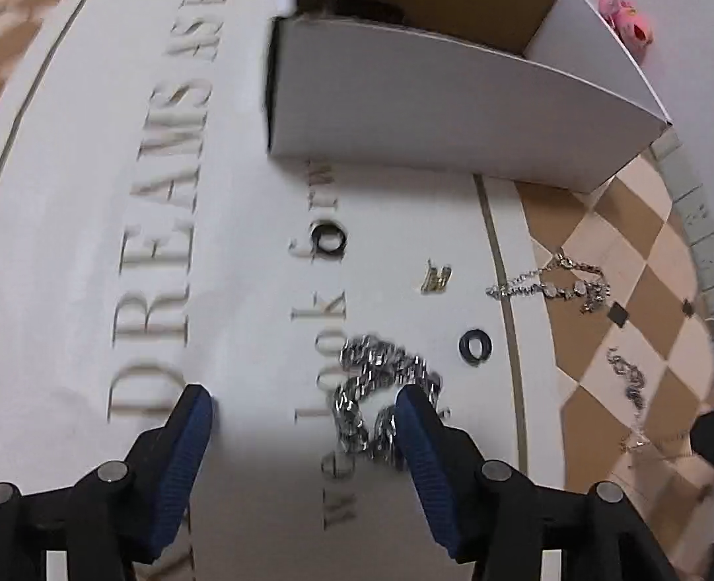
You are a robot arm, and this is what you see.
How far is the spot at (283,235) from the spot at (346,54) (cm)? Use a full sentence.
A straight line from the spot at (283,235) to the spot at (346,54) would be 7.0 cm long.
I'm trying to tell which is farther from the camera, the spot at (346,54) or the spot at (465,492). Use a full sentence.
Of the spot at (346,54) and the spot at (465,492), the one farther from the camera is the spot at (346,54).
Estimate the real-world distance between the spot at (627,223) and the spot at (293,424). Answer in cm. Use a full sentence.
The vector from the spot at (627,223) to the spot at (293,424) has a length of 22.1 cm.
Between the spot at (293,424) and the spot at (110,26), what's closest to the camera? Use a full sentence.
Comparing the spot at (293,424) and the spot at (110,26), the smaller distance from the camera belongs to the spot at (293,424).
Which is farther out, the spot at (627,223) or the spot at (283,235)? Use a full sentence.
Looking at the spot at (627,223) and the spot at (283,235), the one further back is the spot at (627,223).
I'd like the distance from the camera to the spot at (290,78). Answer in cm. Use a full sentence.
The camera is separated from the spot at (290,78) by 11.6 cm.
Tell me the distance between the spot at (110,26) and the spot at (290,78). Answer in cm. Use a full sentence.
The distance of the spot at (110,26) from the spot at (290,78) is about 15.7 cm.
